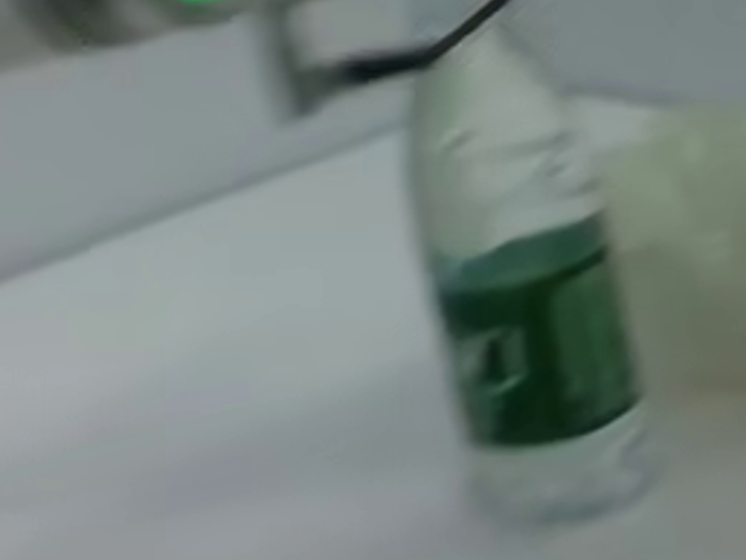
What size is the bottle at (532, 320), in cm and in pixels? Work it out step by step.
Real span ≈ 15.8 cm
Edges: (473, 34), (574, 520)
Span in the image = √((574 - 473)² + (520 - 34)²) = 496 px
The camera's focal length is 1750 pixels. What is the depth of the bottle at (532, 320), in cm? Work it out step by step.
Distance from the camera = focal length × real span / span in the image = 1750 × 15.8 / 496 = 55.7 cm
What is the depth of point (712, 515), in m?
0.546
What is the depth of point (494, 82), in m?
0.533
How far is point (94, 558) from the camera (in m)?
0.617
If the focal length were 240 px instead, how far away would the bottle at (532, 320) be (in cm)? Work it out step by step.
Distance from the camera = focal length × real span / span in the image = 240 × 15.8 / 496 = 7.6 cm
